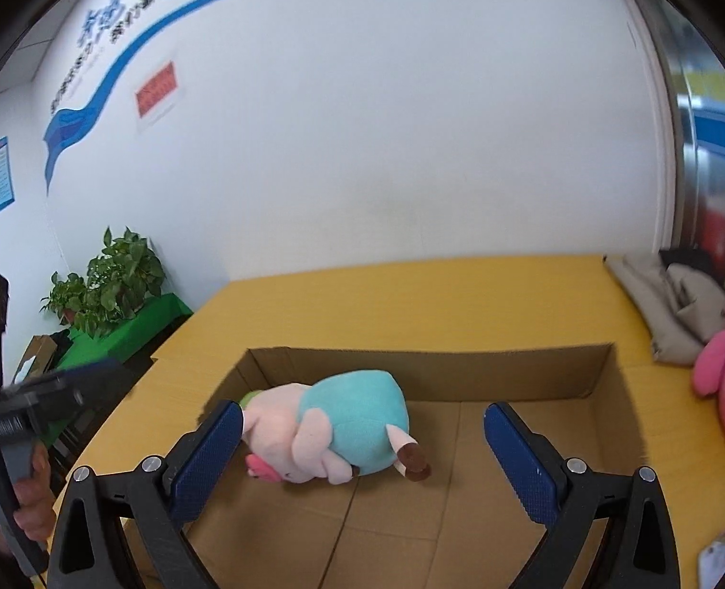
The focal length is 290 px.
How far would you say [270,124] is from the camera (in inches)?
24.53

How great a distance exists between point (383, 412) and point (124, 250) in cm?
115.4

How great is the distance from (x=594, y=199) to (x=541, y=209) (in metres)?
0.15

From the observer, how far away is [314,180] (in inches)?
26.68

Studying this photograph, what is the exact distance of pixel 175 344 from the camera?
63.4 cm

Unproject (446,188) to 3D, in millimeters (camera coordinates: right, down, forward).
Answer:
(189, -242, 612)

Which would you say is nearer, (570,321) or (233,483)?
(233,483)

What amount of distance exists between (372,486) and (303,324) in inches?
14.62

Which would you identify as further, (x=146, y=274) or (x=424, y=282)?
(x=146, y=274)

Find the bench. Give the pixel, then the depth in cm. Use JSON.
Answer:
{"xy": [415, 298], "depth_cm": 55.8}

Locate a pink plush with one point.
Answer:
(723, 369)

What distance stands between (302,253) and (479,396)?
62.1 cm

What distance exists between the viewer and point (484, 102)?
1.605 feet

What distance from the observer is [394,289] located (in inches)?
23.92

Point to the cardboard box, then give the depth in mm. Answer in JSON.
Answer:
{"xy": [435, 364], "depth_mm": 288}

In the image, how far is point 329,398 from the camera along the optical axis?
0.798ft

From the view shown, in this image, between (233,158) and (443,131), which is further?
(233,158)

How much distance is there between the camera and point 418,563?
0.539 ft

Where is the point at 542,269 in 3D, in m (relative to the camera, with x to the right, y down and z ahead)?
(0.387, -0.061, 0.546)

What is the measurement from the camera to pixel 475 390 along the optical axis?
0.29 metres
